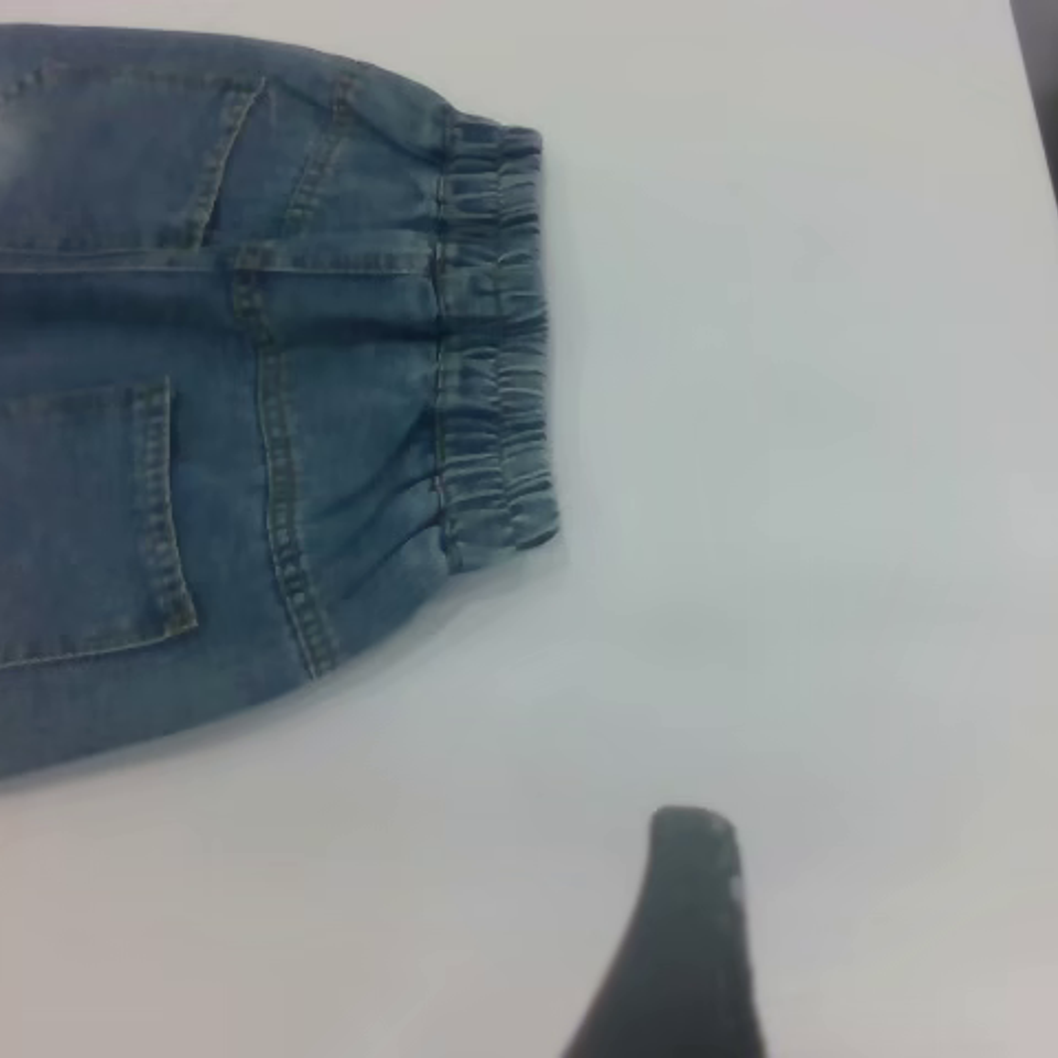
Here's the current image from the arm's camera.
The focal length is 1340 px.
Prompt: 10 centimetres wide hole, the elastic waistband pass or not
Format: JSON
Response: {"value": true}

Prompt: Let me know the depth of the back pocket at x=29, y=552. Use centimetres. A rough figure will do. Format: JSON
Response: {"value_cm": 47}

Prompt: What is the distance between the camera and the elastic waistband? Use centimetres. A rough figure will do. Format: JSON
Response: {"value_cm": 48}

